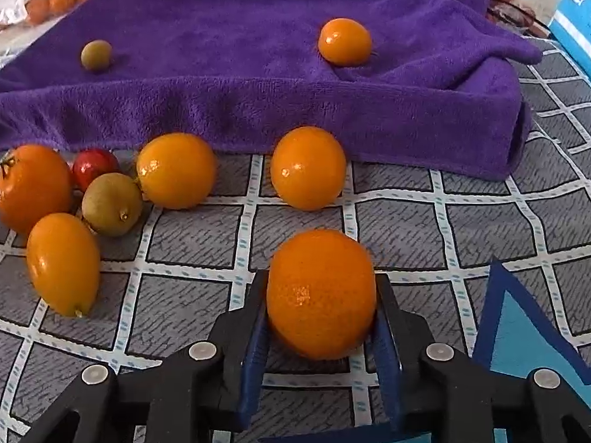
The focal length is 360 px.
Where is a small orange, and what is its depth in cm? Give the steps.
Location: (309, 165)
Edges: (306, 210), (310, 126)
Size in pixels = sqrt((310 - 306)^2 + (210 - 126)^2) = 84 px
Physical size: about 3.4 cm
Depth = focal length * physical size / size in pixels = 360 * 3.4 / 84 = 14.6 cm
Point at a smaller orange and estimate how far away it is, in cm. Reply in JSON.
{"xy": [345, 43], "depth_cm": 20.5}
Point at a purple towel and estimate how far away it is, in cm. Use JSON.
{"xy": [215, 54], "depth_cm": 22.8}
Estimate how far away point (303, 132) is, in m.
0.144
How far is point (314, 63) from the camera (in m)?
0.214
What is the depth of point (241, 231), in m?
0.142
